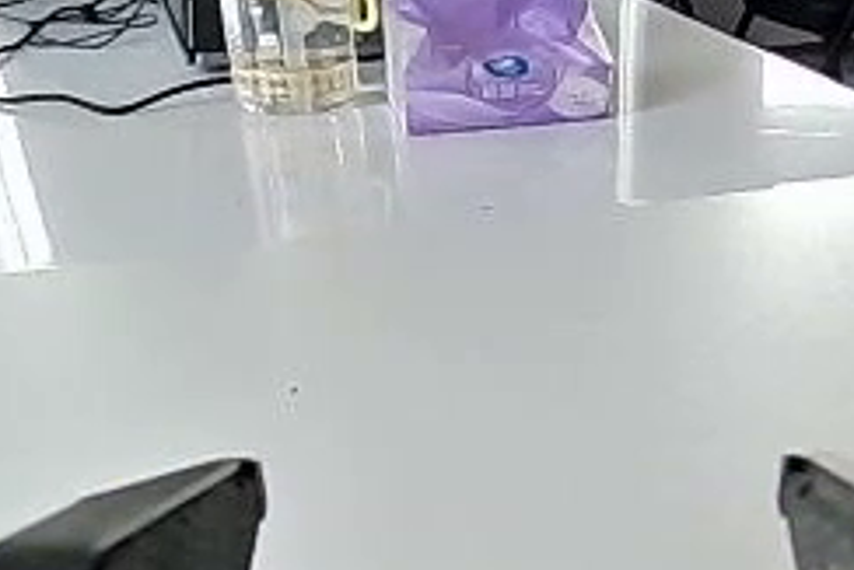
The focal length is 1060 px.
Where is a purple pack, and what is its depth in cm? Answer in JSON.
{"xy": [488, 50], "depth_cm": 58.1}
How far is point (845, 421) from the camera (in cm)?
32.0
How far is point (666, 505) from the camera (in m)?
0.284
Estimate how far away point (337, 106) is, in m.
0.634
